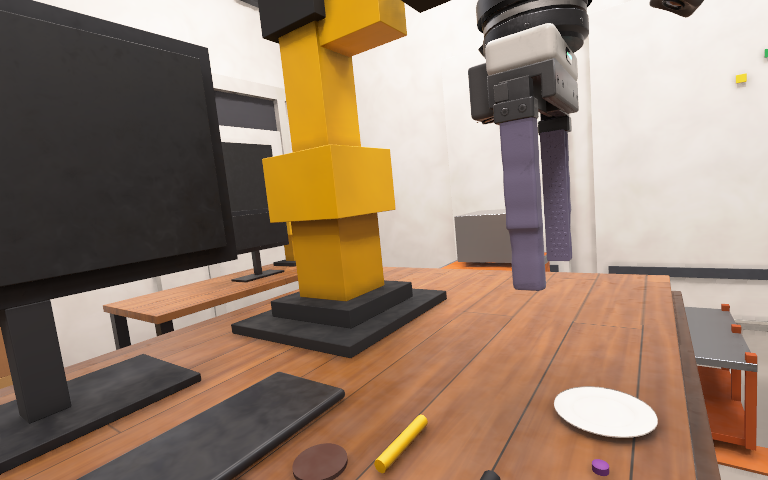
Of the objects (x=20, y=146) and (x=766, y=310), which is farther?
(x=766, y=310)

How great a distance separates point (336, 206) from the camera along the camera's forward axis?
947 millimetres

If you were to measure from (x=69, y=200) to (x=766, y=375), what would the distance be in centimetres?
299.5

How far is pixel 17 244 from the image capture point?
63.3 centimetres

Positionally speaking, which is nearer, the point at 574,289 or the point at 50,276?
the point at 50,276

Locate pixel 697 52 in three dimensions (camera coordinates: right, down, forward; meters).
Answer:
(2.051, -1.227, 2.527)

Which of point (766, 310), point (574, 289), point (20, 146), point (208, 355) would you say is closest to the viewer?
point (20, 146)

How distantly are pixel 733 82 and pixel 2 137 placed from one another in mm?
3473

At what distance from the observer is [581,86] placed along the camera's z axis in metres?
2.996

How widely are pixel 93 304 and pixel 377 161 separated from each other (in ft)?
8.965

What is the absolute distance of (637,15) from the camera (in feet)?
8.774

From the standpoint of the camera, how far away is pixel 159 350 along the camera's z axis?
1.015m

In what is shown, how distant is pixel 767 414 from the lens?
1.714 meters

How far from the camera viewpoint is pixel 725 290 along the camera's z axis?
8.609 ft

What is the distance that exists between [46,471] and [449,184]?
11.459ft

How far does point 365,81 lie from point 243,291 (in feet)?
9.207

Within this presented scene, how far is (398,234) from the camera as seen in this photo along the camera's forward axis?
13.681 feet

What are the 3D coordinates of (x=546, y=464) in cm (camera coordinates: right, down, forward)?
(19.9, 27.5, 47.2)

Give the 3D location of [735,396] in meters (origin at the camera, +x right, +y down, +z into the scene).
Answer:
(1.550, 0.690, 1.703)

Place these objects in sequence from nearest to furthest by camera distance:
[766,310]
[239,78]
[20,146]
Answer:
[20,146] → [766,310] → [239,78]

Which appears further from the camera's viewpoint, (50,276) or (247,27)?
(247,27)

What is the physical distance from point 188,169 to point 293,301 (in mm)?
439

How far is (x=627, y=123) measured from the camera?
2.798 metres
